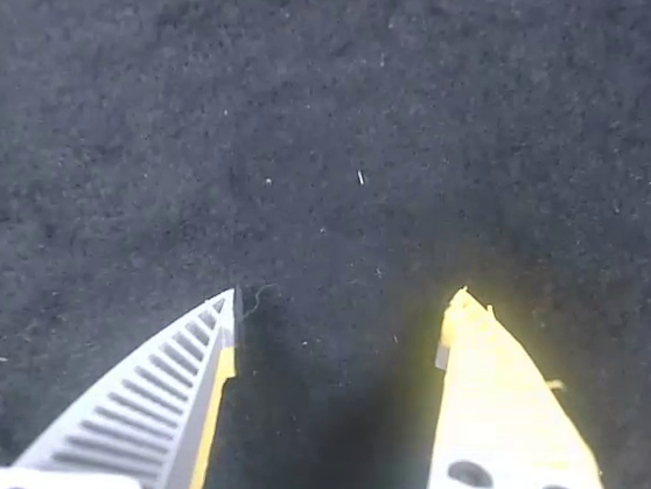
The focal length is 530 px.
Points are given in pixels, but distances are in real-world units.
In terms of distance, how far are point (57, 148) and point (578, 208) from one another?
0.433ft

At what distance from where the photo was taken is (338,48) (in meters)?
0.128

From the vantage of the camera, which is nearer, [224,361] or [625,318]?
[224,361]

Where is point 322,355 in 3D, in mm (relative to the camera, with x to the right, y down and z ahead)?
(-1, 29, 137)

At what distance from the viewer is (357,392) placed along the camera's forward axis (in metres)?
0.139

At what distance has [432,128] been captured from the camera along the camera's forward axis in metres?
0.134

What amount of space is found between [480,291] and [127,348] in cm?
9.1

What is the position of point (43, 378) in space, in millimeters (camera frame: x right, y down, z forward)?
(-68, 33, 127)

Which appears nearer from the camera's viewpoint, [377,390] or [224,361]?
[224,361]

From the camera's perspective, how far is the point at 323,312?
0.135 meters

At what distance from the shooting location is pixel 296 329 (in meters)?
0.135

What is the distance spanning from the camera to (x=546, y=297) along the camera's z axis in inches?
5.69

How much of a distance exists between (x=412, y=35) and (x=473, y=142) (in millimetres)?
31

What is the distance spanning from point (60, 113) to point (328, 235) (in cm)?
7.0

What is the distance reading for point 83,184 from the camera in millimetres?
123

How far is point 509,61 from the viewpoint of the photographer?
0.135 meters

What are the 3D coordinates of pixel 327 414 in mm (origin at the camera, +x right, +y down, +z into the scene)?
(0, 44, 139)

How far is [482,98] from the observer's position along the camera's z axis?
13.5 centimetres

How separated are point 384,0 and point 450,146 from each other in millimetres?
39

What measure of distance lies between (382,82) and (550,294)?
72 mm
